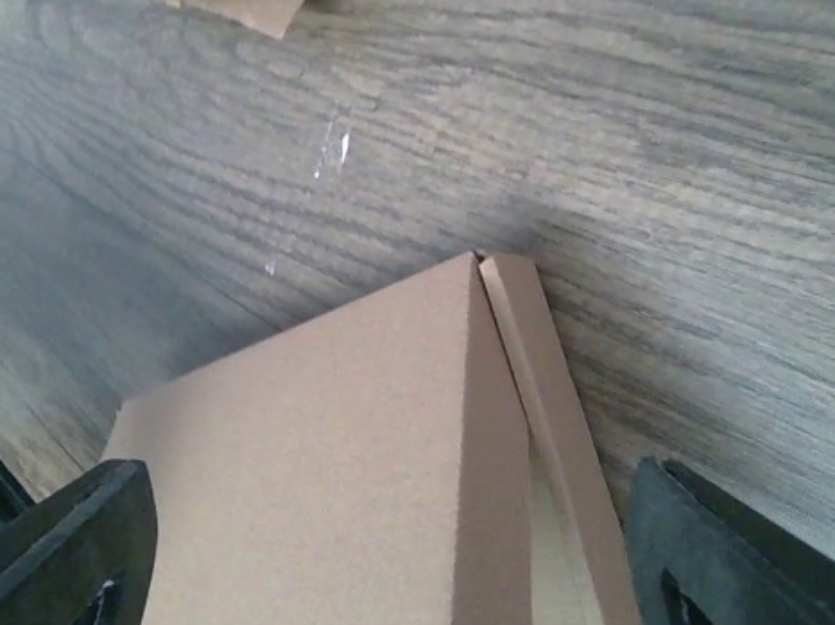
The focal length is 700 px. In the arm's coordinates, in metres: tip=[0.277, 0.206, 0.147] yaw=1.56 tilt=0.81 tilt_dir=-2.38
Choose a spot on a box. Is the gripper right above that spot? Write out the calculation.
Box: at (357, 516)
Going straight down, the gripper lands at: (666, 404)
Gap right in the picture ≈ -0.057 m
Gap up in the picture ≈ -0.025 m
Picture right, in the arm's axes = (cos(yaw), sin(yaw)) = (cos(1.56), sin(1.56)) = (0.011, 1.000)
Picture up, in the arm's axes = (-sin(yaw), cos(yaw)) = (-1.000, 0.011)
Move = gap right · picture right + gap up · picture up = -0.057 · (0.011, 1.000) + (-0.025) · (-1.000, 0.011) = (0.024, -0.057) m
Target = tip + move = (0.277, 0.206) + (0.024, -0.057) = (0.301, 0.149) m
Distance to move = √(0.024² + (-0.057)²) = 0.062 m
Lined up (within 0.02 m)? 0.062 ≥ 0.02, so no
